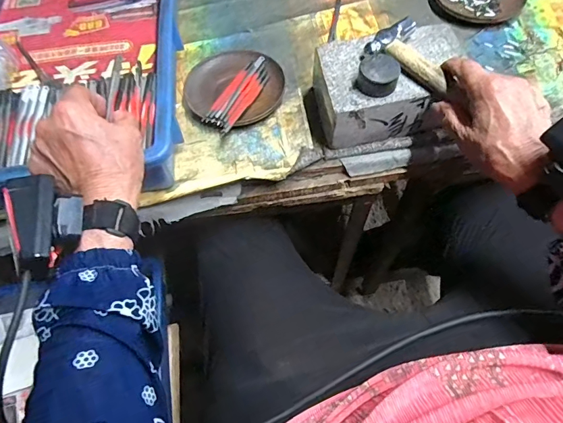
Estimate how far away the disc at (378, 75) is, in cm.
37.9
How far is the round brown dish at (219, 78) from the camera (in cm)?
45.5
